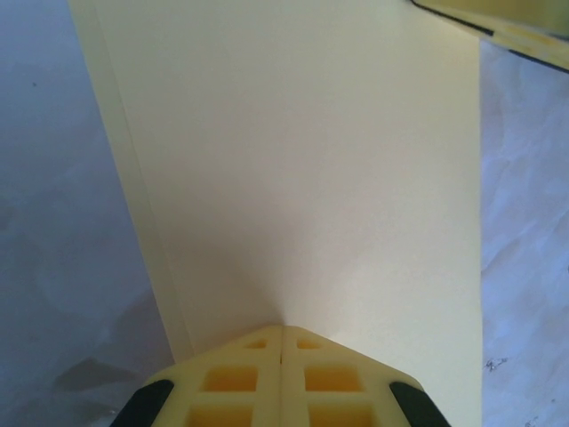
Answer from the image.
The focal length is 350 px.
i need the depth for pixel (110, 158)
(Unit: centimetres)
Close to 6.8 cm.

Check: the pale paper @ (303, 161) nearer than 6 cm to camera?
No

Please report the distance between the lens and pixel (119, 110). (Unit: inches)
Around 2.6 in.

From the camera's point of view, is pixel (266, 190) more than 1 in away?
Yes

